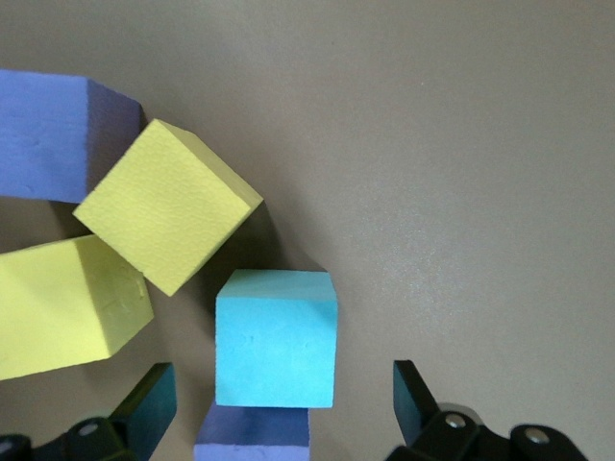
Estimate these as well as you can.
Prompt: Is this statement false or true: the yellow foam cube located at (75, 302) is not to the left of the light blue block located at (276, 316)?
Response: False.

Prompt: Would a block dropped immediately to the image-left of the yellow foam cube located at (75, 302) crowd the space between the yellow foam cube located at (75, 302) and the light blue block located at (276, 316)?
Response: No.

